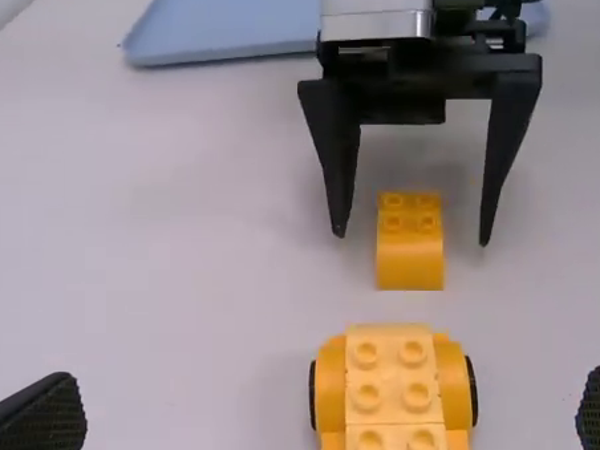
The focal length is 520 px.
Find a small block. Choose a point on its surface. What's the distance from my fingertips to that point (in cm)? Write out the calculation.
Where the fingertips would meet: pixel (332, 399), depth ≈ 9.5 cm
Small block: pixel (408, 242), depth ≈ 24.5 cm
Ahead = object depth - fingertip depth = 24.5 - 9.5 = 15.0 cm
Right of the fingertips ≈ 3.6 cm
Down from the fingertips ≈ -2.0 cm
Distance = √(ahead² + right² + down²) = √(15.0² + 3.6² + (-2.0)²) = 15.6 cm
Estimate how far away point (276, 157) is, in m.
0.342
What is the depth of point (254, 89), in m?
0.413
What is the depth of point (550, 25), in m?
0.451
